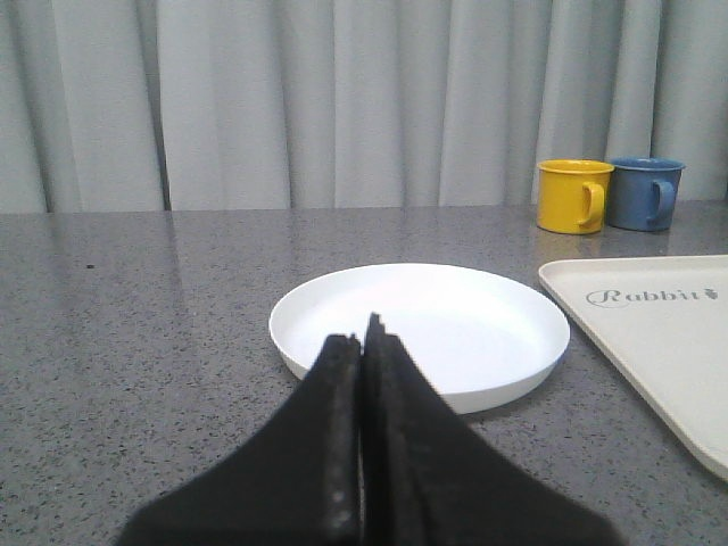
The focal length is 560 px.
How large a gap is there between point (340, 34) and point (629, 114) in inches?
14.34

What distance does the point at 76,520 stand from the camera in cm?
22.2

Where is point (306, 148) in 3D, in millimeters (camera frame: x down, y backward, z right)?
(-125, -704, -74)

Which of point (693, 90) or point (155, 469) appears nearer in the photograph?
point (155, 469)

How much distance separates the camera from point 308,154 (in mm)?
706

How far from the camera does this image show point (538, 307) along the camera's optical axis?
0.374 m

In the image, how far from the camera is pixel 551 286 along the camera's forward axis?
0.422 meters

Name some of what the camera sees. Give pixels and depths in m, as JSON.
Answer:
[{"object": "round white plate", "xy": [455, 324], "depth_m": 0.386}]

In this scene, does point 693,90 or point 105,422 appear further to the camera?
point 693,90

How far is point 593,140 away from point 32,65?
0.685 m

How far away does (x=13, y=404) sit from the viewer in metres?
0.302

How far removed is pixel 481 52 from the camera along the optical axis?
2.162 feet

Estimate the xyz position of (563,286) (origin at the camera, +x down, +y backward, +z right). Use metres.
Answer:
(0.030, -0.446, 0.158)

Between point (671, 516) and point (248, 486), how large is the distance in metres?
0.217

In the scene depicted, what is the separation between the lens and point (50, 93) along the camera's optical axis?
2.193ft

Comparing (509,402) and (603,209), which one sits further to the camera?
(603,209)

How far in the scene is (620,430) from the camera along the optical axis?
27.0 centimetres

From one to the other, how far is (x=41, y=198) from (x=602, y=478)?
0.700 m
